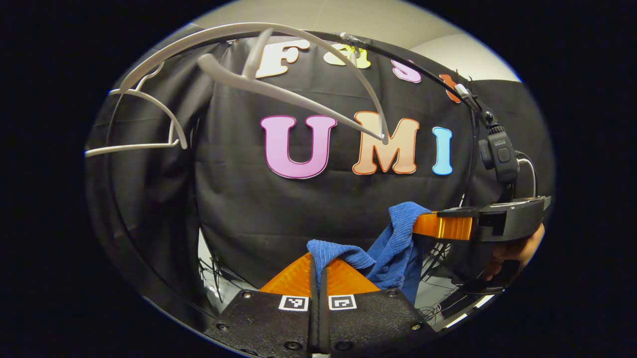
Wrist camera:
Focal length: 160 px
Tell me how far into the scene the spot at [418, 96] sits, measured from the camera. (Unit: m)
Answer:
It's 0.587 metres away.
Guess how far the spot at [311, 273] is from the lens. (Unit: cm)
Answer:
Maybe 9.6 centimetres.
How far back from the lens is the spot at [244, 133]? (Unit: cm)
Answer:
That's 61.0 centimetres.
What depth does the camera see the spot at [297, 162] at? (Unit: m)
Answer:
Maybe 0.625 metres.
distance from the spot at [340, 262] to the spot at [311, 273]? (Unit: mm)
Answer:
roughly 30 millimetres
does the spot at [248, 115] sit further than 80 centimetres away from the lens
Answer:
no
